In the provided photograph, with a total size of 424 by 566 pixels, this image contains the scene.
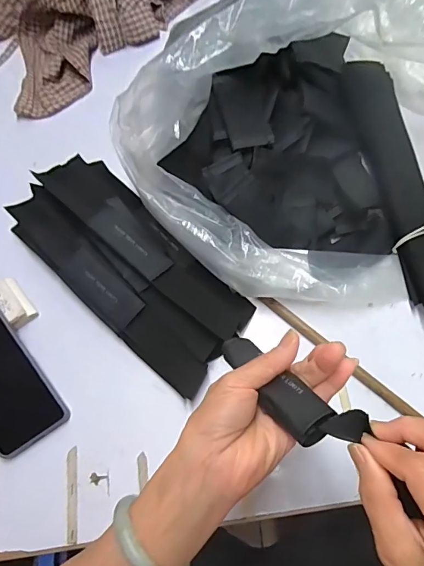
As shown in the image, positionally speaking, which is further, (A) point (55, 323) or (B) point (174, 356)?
(A) point (55, 323)

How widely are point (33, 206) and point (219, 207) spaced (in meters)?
0.24

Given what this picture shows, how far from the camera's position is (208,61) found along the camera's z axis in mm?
442

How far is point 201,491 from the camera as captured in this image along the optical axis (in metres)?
0.25

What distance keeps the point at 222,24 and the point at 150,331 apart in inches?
12.08

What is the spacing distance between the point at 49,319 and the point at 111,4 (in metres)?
0.45

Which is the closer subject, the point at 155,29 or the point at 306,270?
the point at 306,270

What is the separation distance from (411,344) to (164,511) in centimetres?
33.0

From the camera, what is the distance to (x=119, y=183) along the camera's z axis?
1.882 feet

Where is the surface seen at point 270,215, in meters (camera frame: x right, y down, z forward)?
(0.067, -0.071, 0.475)

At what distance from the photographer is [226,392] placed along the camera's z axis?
26.8cm

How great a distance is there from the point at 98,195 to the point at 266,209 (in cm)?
21.1

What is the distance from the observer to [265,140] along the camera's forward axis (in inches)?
19.33

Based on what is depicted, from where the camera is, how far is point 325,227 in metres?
0.50

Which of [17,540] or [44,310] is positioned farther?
[44,310]

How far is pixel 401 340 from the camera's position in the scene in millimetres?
451

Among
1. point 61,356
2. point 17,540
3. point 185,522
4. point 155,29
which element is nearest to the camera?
point 185,522

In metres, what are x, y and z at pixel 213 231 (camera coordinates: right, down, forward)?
(0.004, -0.051, 0.464)

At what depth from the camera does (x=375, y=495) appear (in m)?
0.21

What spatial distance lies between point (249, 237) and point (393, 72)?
1.045 ft

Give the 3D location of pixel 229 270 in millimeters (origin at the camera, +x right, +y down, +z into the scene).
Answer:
(21, -10, 466)

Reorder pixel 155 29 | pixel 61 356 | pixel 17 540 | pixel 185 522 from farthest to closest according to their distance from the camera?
pixel 155 29, pixel 61 356, pixel 17 540, pixel 185 522

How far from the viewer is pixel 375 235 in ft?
1.64
